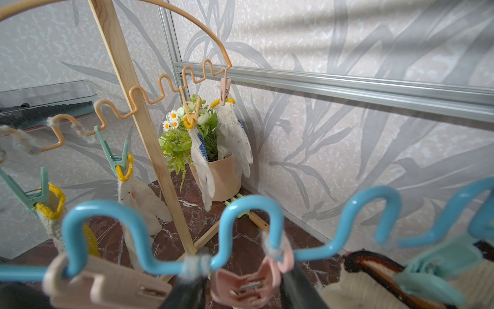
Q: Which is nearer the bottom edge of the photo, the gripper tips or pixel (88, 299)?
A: pixel (88, 299)
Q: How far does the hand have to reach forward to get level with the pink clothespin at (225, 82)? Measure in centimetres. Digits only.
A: 35.1
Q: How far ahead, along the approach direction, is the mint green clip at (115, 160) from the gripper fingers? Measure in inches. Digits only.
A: 6.6
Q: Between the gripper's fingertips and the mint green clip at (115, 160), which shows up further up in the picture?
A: the mint green clip at (115, 160)
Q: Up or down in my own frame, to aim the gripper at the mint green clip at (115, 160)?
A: down
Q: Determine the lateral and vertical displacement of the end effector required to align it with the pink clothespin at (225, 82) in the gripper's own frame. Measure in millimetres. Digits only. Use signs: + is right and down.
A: (-39, -52)
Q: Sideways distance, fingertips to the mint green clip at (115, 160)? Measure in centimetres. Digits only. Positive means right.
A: -19.1
